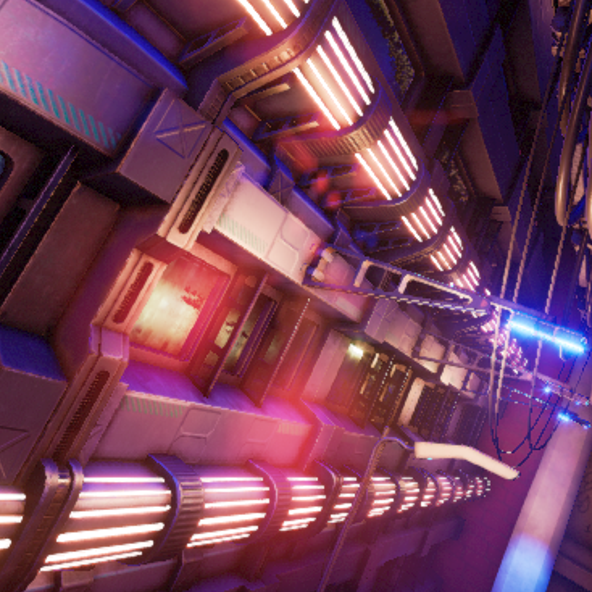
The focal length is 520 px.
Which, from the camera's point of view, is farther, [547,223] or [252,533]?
[547,223]

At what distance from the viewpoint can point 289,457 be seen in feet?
26.5

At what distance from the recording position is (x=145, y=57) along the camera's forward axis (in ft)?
13.8

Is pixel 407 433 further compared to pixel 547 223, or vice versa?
pixel 547 223

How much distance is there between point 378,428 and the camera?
11.4 m

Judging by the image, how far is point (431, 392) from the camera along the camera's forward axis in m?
14.9

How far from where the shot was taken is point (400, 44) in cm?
791

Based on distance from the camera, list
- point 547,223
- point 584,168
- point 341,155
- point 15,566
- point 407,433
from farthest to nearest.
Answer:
point 547,223 > point 407,433 > point 584,168 > point 341,155 > point 15,566

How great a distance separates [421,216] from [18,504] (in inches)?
238

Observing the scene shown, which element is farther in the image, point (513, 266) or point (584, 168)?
point (513, 266)

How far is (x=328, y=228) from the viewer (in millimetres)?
7301

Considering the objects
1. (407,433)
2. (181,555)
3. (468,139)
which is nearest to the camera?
(181,555)

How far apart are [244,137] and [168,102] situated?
1.76m

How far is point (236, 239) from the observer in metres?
5.44

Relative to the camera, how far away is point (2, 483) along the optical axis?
3.93 m

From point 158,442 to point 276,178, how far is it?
121 inches

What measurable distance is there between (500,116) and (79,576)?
10683mm

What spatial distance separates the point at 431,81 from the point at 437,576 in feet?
62.0

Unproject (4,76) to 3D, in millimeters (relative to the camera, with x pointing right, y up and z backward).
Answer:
(-1925, 1460, -3298)

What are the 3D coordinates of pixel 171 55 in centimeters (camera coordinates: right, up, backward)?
(-115, 223, -452)

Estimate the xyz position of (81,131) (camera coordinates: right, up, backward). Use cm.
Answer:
(-154, 120, -363)

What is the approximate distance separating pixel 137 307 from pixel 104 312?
310 millimetres

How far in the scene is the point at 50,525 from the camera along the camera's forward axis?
13.6 ft
